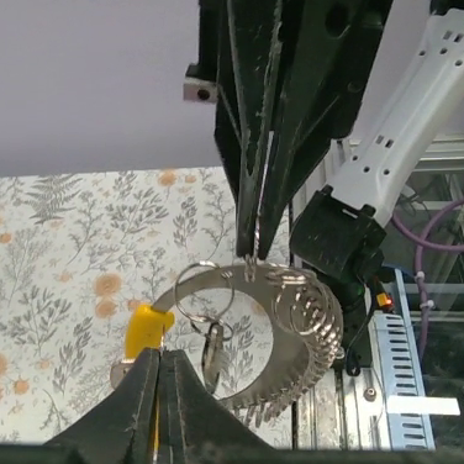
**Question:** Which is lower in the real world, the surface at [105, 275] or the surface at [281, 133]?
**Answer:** surface at [105, 275]

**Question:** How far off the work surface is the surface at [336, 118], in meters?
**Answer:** 0.366

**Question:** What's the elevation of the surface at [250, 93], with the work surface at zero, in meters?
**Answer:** 0.401

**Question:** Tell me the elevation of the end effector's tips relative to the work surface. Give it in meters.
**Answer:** 0.362

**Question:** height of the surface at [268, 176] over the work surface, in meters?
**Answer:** 0.382

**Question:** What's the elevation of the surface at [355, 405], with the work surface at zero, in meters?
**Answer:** 0.000

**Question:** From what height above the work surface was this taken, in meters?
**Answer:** 0.489

